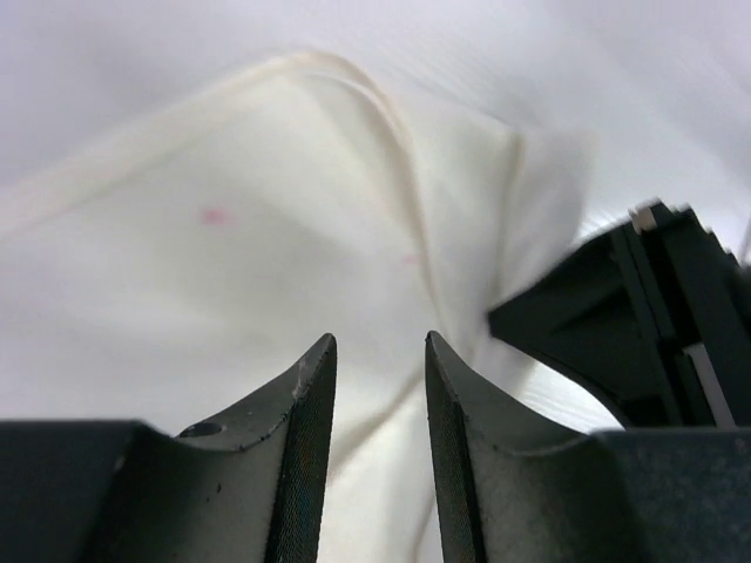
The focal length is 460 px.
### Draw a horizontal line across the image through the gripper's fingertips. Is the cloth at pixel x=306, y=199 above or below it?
Above

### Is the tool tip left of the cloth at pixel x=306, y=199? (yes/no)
No

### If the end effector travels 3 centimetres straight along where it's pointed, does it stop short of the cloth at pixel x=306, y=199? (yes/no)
Yes

